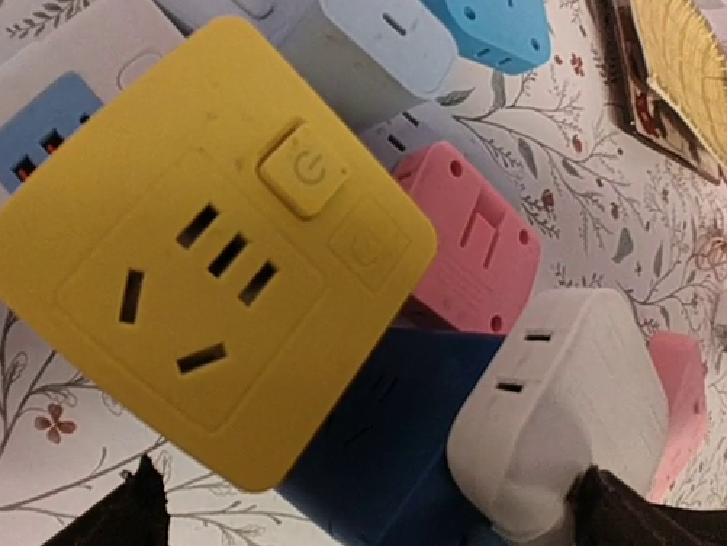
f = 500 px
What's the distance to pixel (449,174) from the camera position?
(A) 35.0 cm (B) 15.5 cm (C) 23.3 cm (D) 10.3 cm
B
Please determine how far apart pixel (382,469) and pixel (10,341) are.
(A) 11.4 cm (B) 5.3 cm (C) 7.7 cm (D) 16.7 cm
A
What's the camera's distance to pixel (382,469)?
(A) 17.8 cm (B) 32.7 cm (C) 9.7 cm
C
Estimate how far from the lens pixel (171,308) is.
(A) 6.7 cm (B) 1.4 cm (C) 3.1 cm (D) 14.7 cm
A
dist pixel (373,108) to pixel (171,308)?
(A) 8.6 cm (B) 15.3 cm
A
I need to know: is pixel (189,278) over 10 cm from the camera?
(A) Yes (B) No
B
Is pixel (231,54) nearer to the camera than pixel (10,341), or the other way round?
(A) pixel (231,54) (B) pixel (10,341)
A
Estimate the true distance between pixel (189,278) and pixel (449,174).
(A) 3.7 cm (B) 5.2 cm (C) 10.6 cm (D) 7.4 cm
C
